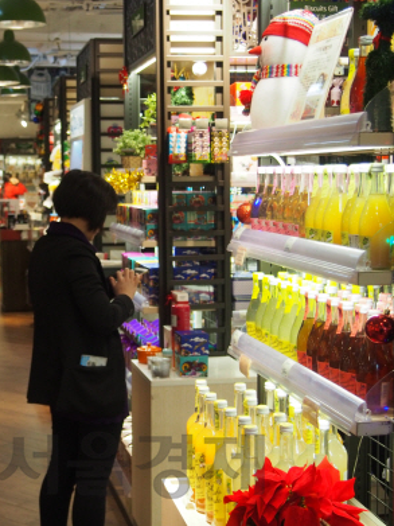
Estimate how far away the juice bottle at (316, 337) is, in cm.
251.4
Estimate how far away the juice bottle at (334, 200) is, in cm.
238.1
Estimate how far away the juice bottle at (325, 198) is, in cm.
245.5
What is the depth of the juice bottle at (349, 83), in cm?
239.5
